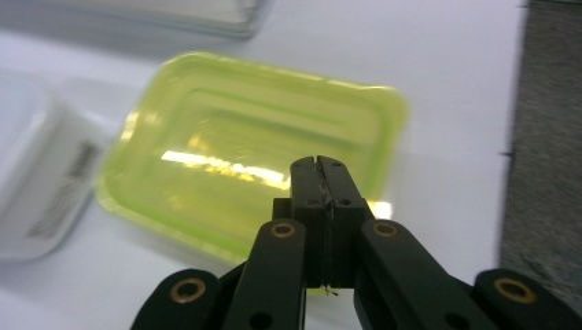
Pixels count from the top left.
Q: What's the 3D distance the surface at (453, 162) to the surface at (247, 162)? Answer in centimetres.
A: Roughly 13.7 cm
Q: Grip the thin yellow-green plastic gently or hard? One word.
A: Gently
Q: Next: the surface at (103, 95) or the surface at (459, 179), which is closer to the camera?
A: The surface at (459, 179)
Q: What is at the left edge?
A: A white plastic container
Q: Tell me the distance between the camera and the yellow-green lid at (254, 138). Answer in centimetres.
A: Roughly 21.1 cm
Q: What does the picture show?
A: A black gripper is over a shiny yellow-green plastic lid or tray on a white surface, with parts of other plastic containers nearby.
